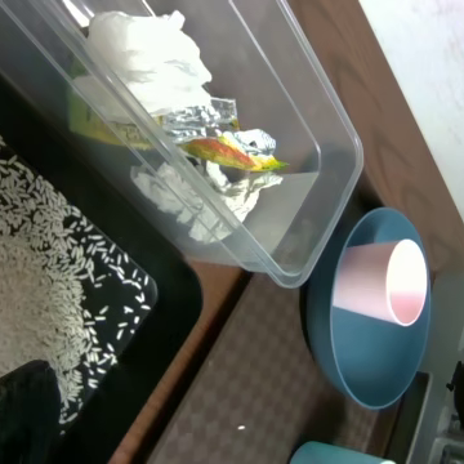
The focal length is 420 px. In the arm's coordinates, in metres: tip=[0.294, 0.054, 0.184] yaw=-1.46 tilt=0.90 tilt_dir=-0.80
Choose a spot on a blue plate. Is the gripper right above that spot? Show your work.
Blue plate: at (369, 352)
Spot straight below the gripper: (6, 303)
Error right in the picture ≈ 0.361 m
Error up in the picture ≈ -0.082 m
Picture right, in the arm's axes = (cos(yaw), sin(yaw)) = (cos(-1.46), sin(-1.46)) = (0.111, -0.994)
Picture up, in the arm's axes = (-sin(yaw), cos(yaw)) = (0.994, 0.111)
Move = error right * picture right + error up * picture up = 0.361 * (0.111, -0.994) + (-0.082) * (0.994, 0.111) = (-0.041, -0.368) m
Target = tip + move = (0.294, 0.054) + (-0.041, -0.368) = (0.253, -0.314) m
Distance to move = sqrt((-0.041)^2 + (-0.368)^2) = 0.370 m
Lined up (within 0.02 m)? 0.370 >= 0.02, so no
